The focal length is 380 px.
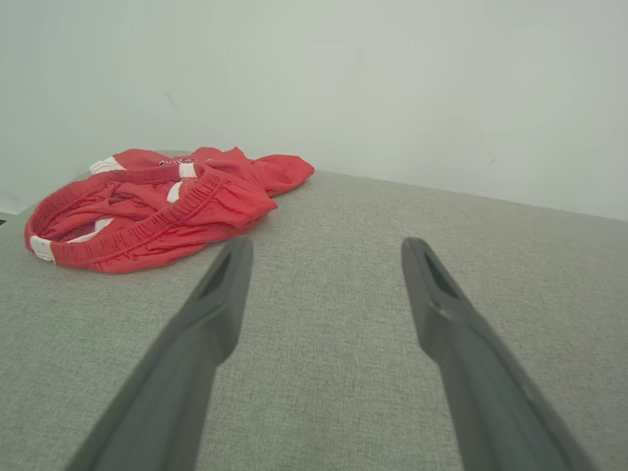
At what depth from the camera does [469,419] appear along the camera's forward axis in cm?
7.0

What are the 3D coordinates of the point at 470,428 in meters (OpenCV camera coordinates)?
(0.030, 0.037, 0.069)

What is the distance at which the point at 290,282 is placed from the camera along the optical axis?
0.284 meters

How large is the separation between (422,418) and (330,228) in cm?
18.8

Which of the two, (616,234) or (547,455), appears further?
(616,234)

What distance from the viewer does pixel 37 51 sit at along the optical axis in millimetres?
644

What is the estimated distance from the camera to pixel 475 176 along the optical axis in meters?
0.678

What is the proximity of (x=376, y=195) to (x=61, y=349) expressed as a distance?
0.334m

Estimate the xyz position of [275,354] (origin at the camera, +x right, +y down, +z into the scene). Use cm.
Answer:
(-2.4, 7.5, 23.3)

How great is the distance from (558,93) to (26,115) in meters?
0.969

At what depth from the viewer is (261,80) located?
634 millimetres

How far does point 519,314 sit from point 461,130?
0.448 m

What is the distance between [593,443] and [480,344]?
208 millimetres

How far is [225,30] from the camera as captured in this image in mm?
603

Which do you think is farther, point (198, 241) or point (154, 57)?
point (154, 57)

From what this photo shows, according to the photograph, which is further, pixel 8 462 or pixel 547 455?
pixel 8 462

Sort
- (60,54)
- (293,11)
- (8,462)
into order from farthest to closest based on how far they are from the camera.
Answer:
(60,54) > (293,11) > (8,462)

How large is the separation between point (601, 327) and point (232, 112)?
1.996 ft

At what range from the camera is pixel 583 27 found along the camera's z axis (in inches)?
21.72

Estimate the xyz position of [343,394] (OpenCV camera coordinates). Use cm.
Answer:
(1.8, 9.3, 21.5)

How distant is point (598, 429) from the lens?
0.212 m

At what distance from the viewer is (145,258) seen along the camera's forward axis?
27.9cm

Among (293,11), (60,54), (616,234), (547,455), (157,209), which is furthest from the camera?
(60,54)
